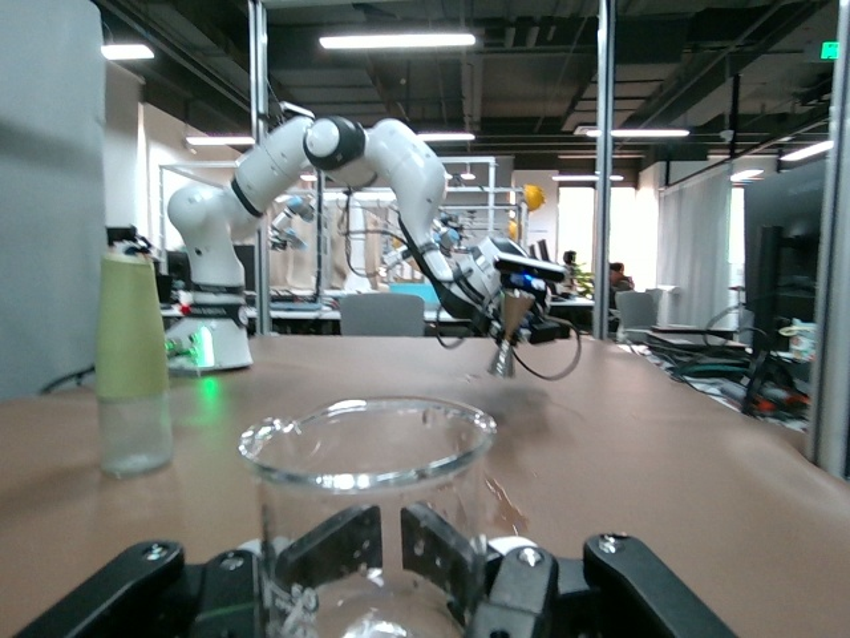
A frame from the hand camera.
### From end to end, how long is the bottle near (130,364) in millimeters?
roughly 237 mm

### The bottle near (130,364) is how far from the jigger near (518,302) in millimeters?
roughly 546 mm

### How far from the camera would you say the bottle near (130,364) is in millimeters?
roughly 542 mm

